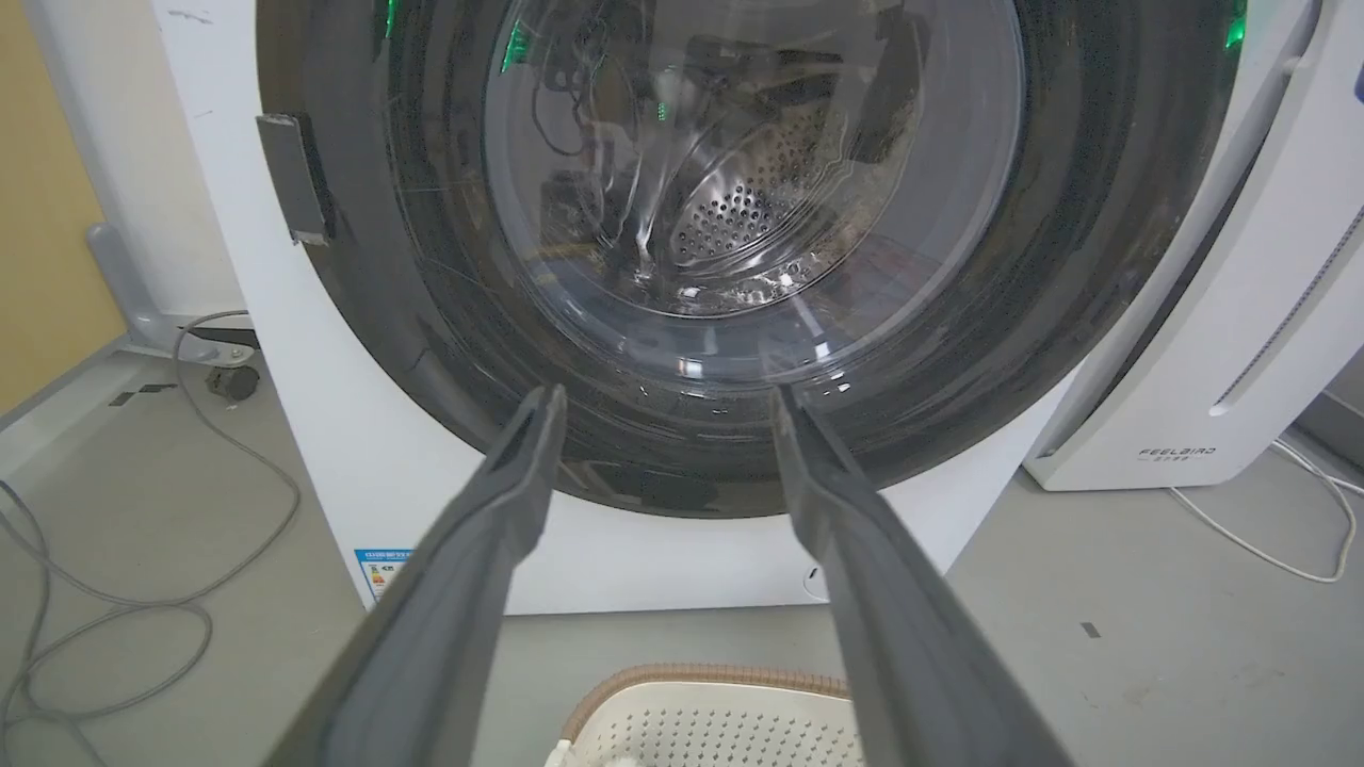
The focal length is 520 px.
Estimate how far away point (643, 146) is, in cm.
33.1
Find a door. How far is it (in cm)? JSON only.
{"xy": [425, 267], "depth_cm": 29.2}
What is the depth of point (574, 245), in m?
0.349
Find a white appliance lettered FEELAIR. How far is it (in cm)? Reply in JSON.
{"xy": [1226, 319], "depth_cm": 59.8}
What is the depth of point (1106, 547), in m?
0.727
